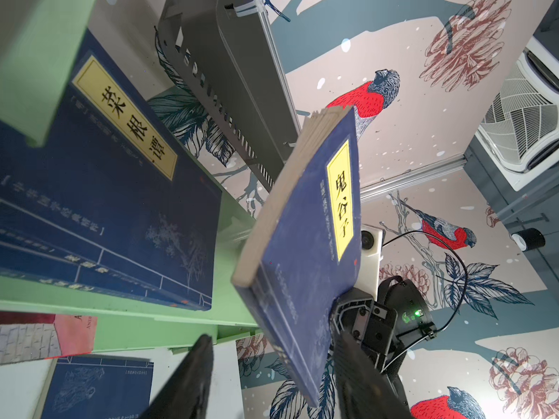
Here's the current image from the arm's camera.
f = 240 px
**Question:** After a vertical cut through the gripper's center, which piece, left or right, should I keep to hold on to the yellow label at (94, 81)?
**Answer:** left

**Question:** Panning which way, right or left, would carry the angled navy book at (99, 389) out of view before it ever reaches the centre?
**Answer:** right

